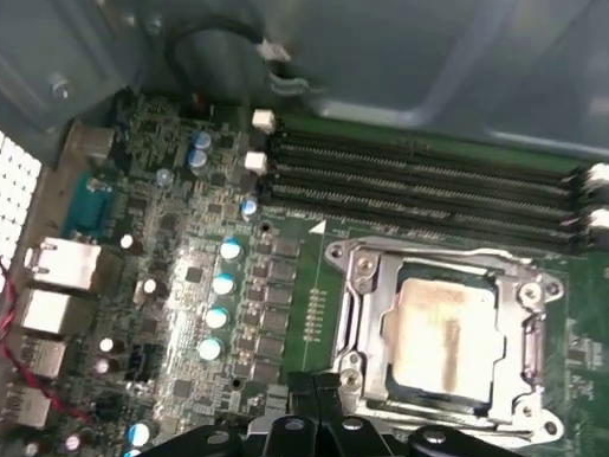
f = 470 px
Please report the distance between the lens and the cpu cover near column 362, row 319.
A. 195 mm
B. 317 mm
A
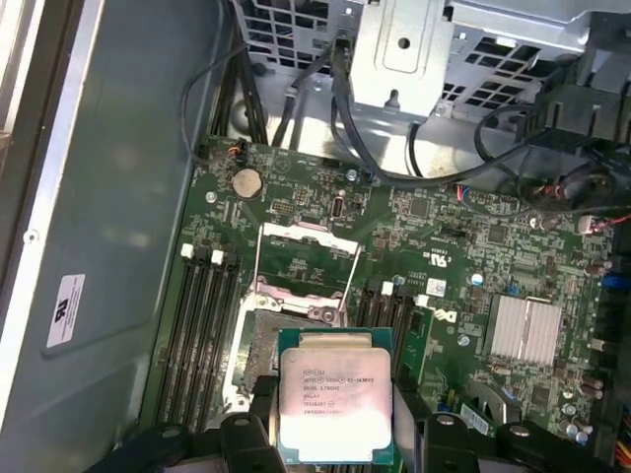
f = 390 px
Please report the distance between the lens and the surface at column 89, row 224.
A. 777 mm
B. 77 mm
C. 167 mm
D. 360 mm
C
